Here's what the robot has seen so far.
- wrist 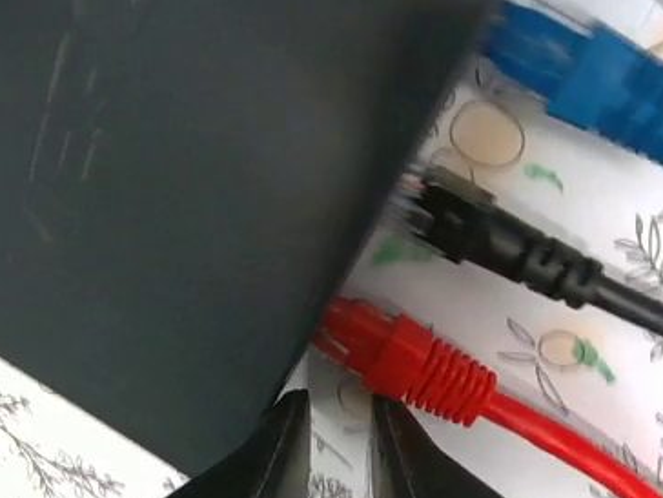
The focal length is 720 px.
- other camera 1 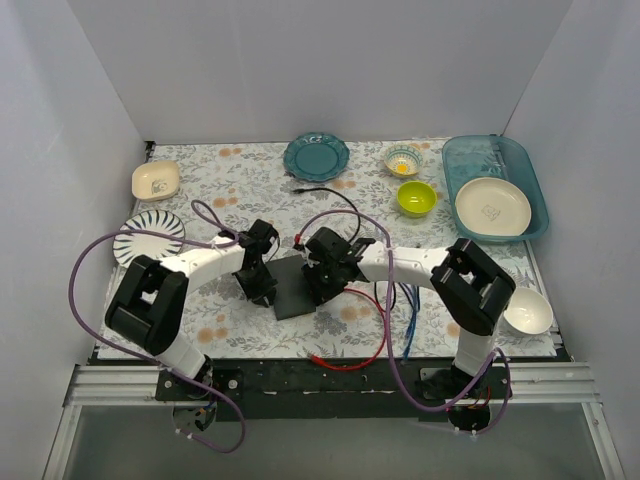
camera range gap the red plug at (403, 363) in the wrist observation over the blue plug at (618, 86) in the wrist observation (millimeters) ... 29
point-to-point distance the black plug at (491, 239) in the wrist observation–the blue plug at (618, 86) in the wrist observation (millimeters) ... 32
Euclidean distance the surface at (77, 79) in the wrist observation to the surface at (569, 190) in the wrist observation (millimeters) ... 81
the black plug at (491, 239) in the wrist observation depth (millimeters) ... 121
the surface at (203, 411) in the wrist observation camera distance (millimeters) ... 133
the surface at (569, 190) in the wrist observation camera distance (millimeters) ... 122
